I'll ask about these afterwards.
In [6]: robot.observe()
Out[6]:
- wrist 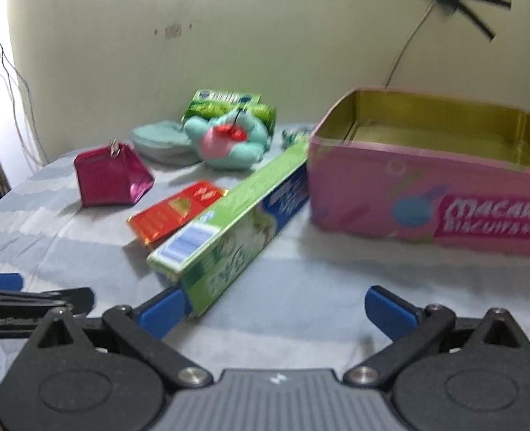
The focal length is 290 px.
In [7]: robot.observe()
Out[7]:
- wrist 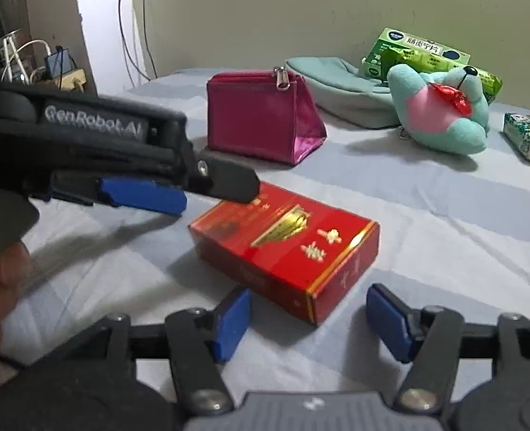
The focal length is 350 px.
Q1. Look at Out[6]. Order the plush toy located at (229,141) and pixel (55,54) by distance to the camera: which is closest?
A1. the plush toy located at (229,141)

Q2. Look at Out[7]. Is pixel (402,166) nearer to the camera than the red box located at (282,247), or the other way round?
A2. the red box located at (282,247)

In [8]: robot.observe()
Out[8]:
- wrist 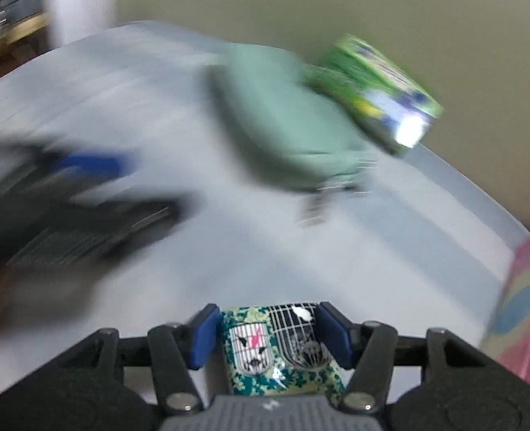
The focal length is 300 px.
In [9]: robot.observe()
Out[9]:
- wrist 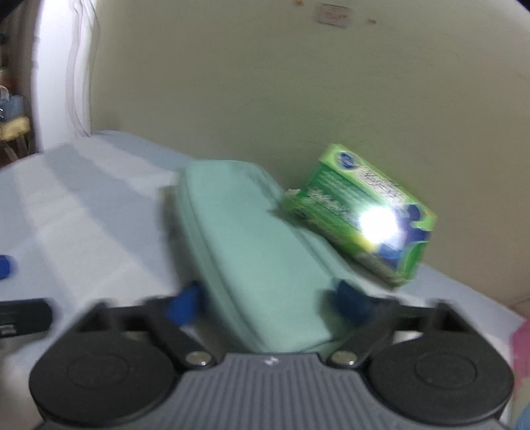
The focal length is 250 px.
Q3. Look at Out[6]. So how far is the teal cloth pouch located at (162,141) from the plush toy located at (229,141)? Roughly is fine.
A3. 13 centimeters

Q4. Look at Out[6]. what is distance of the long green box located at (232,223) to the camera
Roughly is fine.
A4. 18 centimeters

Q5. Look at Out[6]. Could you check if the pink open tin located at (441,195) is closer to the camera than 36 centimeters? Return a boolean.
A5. true

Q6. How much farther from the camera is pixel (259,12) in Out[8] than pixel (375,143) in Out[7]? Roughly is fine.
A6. 6 centimeters

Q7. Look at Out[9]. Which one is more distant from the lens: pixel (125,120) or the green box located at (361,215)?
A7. pixel (125,120)

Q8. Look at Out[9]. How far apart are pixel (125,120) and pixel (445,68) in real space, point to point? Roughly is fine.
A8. 45 centimeters

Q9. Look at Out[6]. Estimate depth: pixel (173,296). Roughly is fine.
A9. 12 centimeters

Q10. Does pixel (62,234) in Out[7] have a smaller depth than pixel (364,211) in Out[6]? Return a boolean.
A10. false

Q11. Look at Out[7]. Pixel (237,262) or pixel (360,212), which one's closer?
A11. pixel (237,262)

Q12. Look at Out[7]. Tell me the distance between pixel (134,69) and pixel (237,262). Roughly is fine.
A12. 72 centimeters

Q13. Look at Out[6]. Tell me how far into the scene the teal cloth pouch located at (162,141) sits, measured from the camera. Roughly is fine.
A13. 39 centimeters

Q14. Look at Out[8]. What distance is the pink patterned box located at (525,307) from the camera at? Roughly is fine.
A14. 13 centimeters

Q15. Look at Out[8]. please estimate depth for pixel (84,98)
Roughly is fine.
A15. 27 centimeters

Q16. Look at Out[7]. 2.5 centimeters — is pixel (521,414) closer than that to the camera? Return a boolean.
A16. false

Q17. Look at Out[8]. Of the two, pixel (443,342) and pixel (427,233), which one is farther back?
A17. pixel (427,233)

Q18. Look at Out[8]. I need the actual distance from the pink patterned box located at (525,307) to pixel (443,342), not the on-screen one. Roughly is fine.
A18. 13 centimeters

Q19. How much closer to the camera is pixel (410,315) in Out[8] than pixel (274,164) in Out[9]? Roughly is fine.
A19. 8 centimeters

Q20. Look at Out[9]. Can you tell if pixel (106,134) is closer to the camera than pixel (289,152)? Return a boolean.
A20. false

